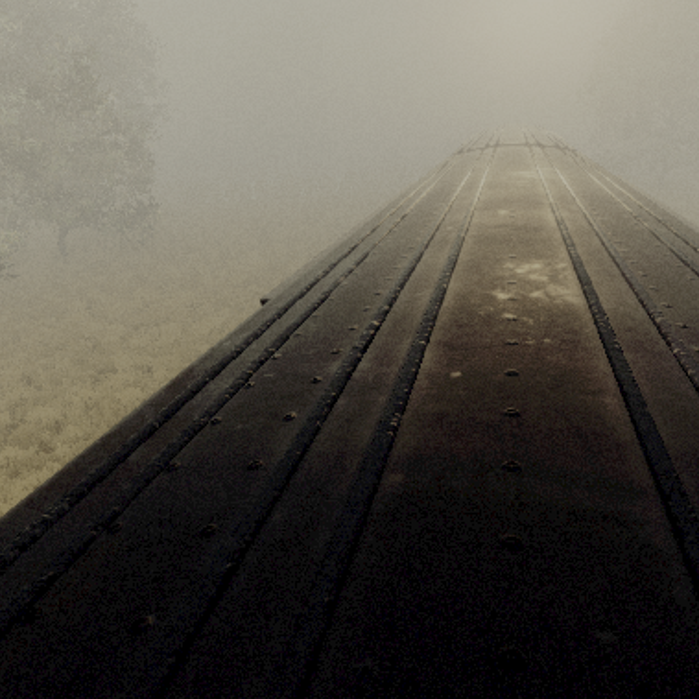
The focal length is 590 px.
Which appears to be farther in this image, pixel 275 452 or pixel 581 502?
pixel 275 452

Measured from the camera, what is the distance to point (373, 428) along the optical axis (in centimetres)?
215

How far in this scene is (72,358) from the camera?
1719 centimetres

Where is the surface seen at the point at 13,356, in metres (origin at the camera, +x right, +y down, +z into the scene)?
(-10.24, 0.19, 18.03)

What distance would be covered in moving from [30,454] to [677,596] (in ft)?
43.8

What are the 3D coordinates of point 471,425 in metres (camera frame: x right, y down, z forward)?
(0.42, 0.26, 2.10)

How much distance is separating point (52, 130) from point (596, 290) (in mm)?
27795

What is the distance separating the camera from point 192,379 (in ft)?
10.2

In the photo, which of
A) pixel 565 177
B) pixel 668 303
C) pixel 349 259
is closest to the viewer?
pixel 668 303

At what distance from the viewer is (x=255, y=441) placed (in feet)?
7.36

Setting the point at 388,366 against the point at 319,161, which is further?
the point at 319,161

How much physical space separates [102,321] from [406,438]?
795 inches

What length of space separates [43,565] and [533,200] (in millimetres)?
6152

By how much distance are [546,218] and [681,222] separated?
5.60 ft

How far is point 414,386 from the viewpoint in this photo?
2425 mm

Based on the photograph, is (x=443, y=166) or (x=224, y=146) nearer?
(x=443, y=166)

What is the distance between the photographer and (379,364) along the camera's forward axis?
271 cm

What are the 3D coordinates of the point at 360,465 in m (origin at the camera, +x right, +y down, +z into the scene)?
(0.03, 0.36, 1.95)

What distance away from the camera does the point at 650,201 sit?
7.41 meters

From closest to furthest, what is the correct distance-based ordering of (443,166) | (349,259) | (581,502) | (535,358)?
(581,502)
(535,358)
(349,259)
(443,166)
